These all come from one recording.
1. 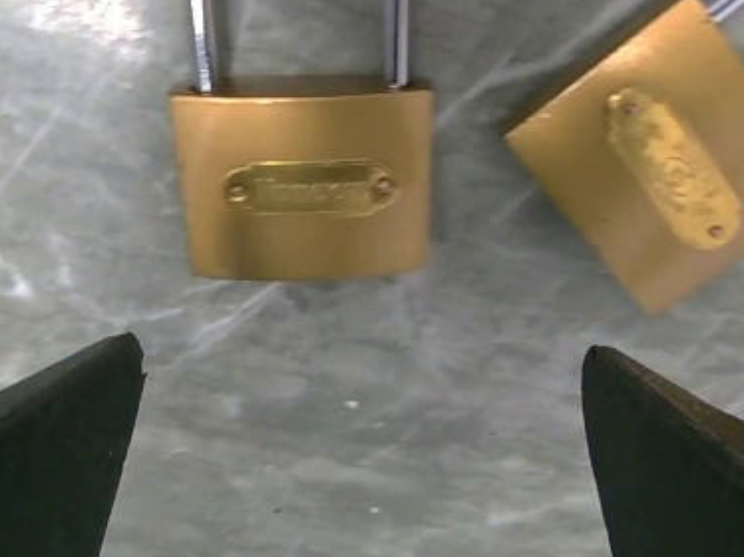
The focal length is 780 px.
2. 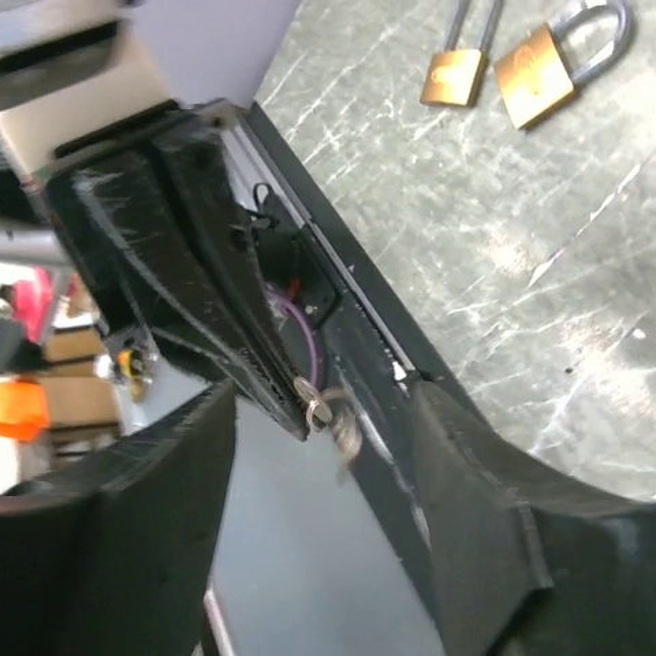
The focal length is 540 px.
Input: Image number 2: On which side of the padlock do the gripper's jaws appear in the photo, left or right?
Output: Left.
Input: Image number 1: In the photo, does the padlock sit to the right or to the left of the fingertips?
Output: Right.
